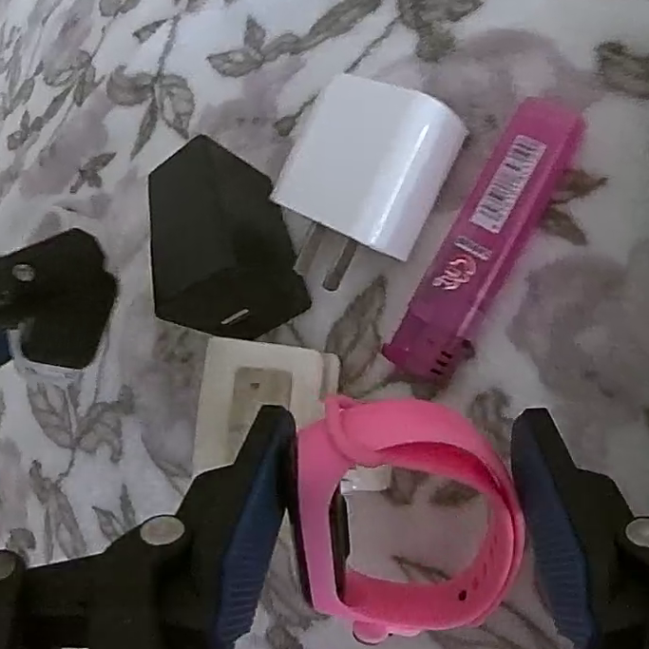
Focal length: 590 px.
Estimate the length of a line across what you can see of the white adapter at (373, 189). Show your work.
Actual span ~ 4.3 cm
Endpoints: (291, 151), (427, 215)
Span in pixels = sqrt((427 - 291)**2 + (215 - 151)**2) = 150 px
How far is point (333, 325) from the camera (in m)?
0.176
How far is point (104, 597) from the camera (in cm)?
5.7
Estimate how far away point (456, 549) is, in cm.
14.3
